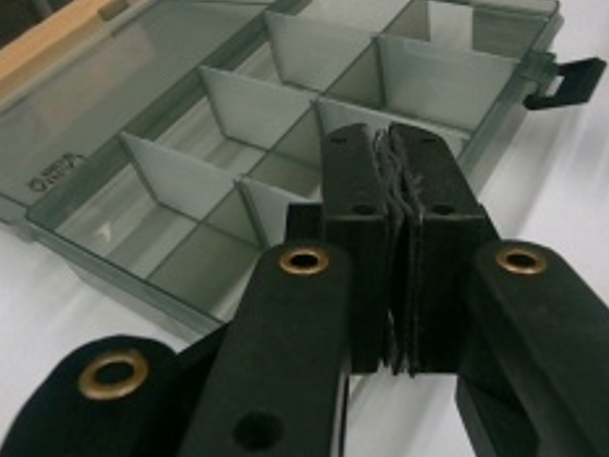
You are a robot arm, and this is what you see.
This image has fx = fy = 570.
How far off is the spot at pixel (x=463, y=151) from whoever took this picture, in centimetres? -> 18.6 cm
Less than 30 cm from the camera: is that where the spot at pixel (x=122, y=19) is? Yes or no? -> no
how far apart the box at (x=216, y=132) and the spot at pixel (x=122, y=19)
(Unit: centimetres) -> 16.0 cm
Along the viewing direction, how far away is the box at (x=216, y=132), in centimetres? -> 28.0 cm
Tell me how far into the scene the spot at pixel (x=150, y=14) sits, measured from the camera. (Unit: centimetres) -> 38.2 cm
